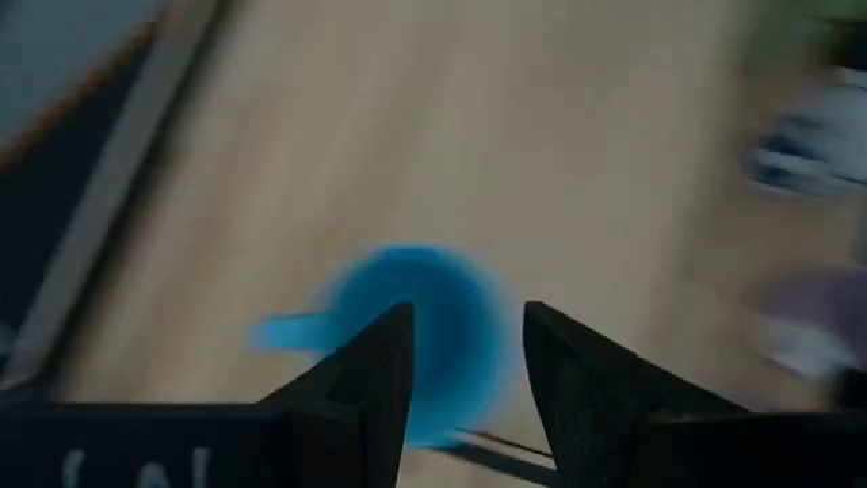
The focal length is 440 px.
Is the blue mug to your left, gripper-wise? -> Yes.
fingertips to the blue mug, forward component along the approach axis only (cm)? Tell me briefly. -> Around 8.5 cm to go.
